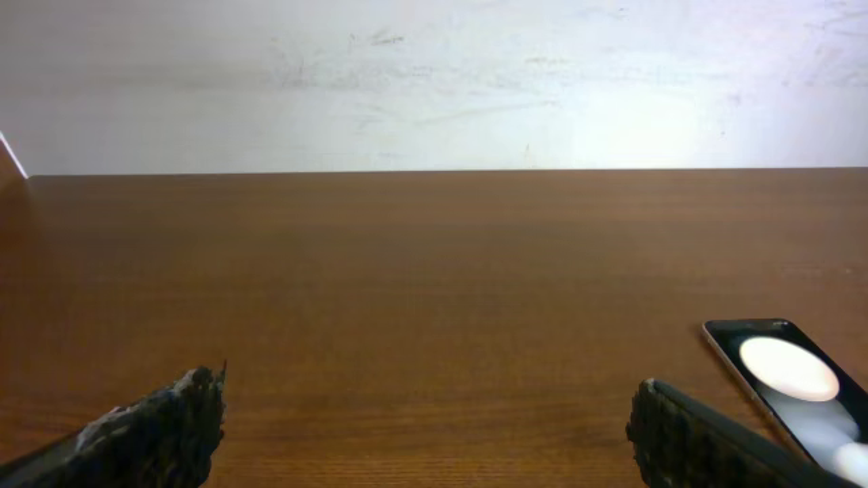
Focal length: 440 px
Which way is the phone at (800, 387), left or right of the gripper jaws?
right
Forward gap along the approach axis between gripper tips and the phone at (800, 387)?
15.1 cm
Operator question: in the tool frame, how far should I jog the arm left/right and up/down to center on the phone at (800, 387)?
right 24.7 cm, then down 14.2 cm
